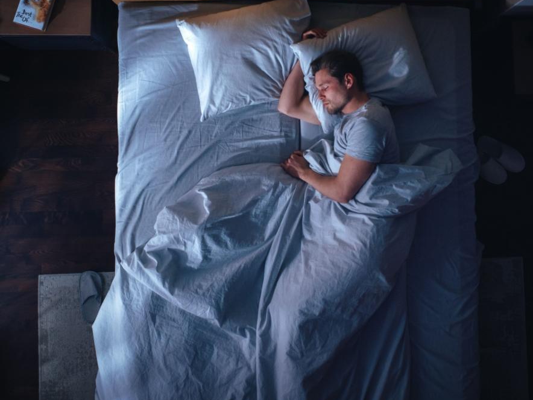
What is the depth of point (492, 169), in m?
2.027
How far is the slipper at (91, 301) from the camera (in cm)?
194.6
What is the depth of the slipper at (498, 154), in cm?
202.9
